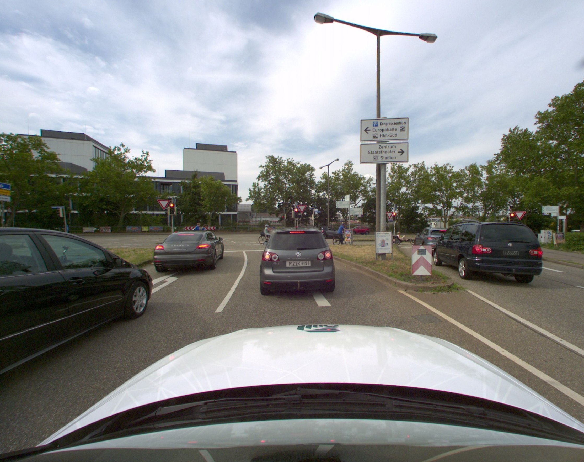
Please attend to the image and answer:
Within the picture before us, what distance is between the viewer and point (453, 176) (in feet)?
160

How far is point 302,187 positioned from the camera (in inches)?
1664

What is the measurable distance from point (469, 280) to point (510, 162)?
45.3m

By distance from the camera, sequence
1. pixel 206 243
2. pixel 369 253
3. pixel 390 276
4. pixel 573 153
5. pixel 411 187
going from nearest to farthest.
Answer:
pixel 390 276 < pixel 206 243 < pixel 369 253 < pixel 573 153 < pixel 411 187

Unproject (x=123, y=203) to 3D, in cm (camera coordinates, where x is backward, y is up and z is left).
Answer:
(-3951, 399, 2432)

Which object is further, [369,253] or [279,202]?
[279,202]

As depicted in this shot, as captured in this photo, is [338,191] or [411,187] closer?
[338,191]

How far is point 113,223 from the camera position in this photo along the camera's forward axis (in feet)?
130

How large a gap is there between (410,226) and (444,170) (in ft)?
44.4

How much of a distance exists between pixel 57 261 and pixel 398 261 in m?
9.08

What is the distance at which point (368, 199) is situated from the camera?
49.0 m

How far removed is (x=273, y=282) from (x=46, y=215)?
4453cm

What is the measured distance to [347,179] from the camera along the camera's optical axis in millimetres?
44783

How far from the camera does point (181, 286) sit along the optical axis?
277 inches

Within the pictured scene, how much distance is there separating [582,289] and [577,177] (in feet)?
137

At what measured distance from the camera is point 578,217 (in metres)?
30.3

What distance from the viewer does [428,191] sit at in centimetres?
4539

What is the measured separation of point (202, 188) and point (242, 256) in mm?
30462

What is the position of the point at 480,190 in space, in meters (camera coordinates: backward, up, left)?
(-57.39, 9.66, -45.68)

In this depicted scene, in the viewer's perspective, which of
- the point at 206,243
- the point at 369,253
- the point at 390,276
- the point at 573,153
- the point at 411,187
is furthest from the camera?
the point at 411,187

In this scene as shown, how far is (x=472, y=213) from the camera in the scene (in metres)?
56.0

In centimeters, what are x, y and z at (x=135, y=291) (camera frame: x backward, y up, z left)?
(-462, -102, 264)

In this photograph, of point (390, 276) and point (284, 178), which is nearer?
point (390, 276)
